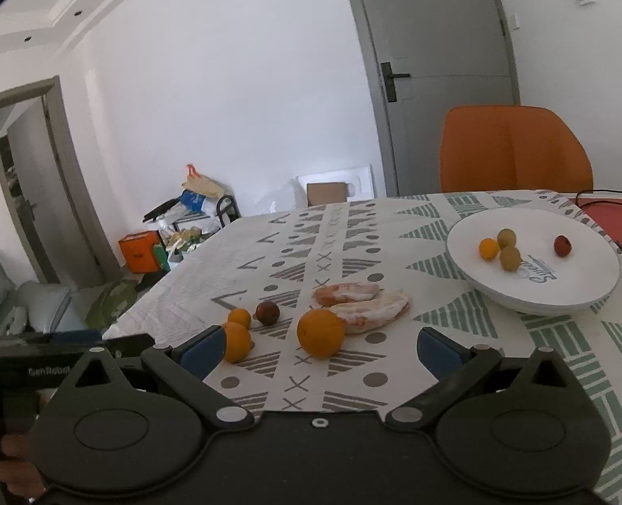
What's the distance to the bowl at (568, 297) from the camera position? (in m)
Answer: Approximately 0.212 m.
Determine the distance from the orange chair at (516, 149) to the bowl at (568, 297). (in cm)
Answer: I'd say 64.2 cm.
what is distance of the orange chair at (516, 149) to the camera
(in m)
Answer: The camera is 0.657 m from the orange chair at (516, 149).
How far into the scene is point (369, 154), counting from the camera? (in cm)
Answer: I'd say 167.9 cm.
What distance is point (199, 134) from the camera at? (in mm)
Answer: Depth: 1857 mm.
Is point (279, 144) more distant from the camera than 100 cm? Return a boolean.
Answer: True
